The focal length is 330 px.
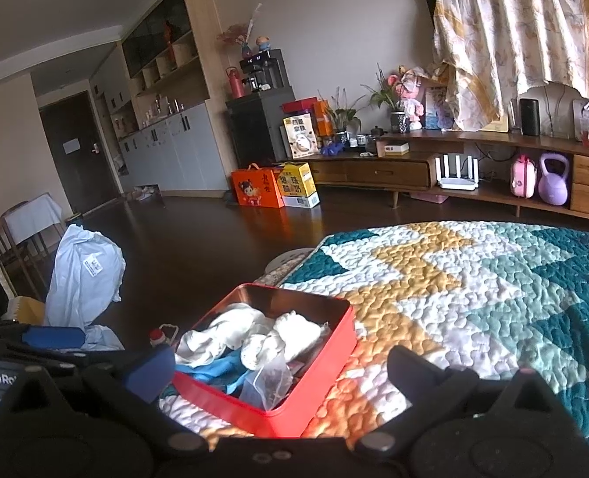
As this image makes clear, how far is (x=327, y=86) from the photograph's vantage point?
2.31 meters

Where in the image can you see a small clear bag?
[271,382]

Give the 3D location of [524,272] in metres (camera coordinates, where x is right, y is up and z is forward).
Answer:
(0.390, -0.046, 0.452)

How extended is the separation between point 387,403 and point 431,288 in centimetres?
23.0

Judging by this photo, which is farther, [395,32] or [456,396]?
[395,32]

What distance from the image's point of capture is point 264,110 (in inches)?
92.36

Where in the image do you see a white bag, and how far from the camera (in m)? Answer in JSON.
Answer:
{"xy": [84, 279], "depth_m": 0.766}

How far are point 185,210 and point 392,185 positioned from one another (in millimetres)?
2090

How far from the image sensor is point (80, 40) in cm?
286.9

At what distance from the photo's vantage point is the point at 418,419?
61 millimetres

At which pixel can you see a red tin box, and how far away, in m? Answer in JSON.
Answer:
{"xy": [326, 366], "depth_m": 0.334}

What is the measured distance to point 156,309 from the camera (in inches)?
64.39

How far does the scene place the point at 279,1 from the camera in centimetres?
213.9

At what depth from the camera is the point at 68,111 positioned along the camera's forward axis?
4.00m

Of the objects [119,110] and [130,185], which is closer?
[119,110]

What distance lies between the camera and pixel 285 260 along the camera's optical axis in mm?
1362

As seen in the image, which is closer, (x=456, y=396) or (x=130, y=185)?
(x=456, y=396)

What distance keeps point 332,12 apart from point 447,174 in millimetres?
1409

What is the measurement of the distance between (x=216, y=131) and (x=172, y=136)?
819 millimetres

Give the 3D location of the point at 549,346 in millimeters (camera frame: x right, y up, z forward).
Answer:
(327, -125, 304)
